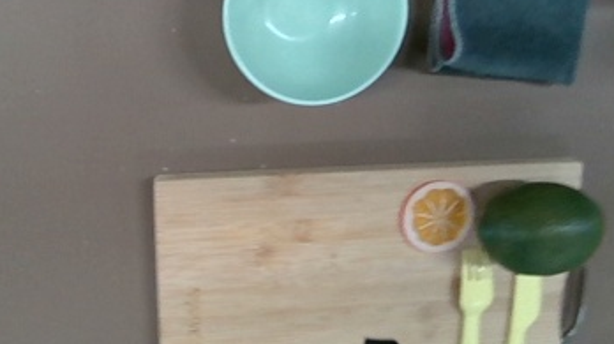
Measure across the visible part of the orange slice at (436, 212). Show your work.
Real size ≈ 5.5 cm
Endpoints: (436, 182), (436, 251)
Size in pixels = 251 − 182 = 69 px
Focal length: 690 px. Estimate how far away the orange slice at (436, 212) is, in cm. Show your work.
Depth = focal length × real size / size in pixels = 690 × 5.5 / 69 = 55.0 cm
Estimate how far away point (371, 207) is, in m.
0.517
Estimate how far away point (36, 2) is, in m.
0.479
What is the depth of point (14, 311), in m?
0.529
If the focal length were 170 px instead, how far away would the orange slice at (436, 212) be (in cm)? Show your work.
Depth = focal length × real size / size in pixels = 170 × 5.5 / 69 = 13.6 cm
